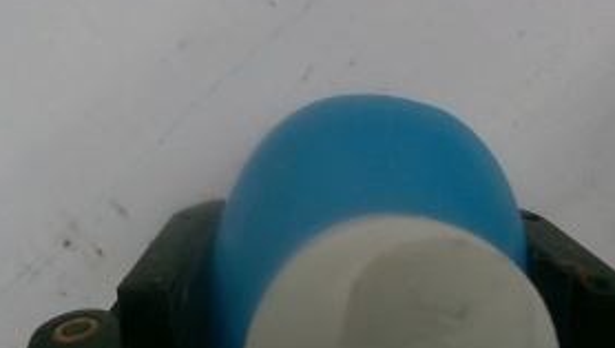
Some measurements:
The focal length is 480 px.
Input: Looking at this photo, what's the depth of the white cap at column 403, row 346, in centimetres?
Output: 5.4 centimetres
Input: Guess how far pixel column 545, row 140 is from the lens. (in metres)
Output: 0.236 metres
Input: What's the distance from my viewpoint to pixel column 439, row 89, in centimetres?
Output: 23.7 centimetres
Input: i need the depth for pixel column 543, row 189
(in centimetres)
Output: 23.5 centimetres
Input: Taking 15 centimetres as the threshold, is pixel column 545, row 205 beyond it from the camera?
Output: Yes
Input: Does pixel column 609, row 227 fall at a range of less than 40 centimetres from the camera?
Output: Yes
